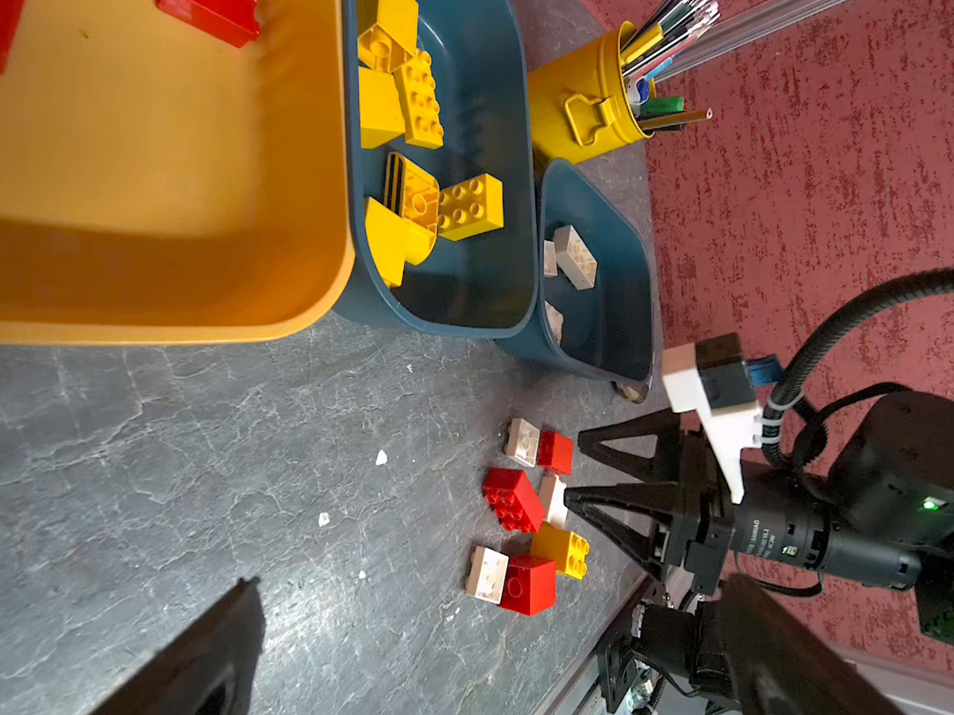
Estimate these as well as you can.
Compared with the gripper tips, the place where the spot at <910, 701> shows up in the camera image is lower.
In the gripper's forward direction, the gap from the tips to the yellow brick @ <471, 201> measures 11 inches.
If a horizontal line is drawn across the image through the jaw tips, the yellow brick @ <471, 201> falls above it.
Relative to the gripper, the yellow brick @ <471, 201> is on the left.
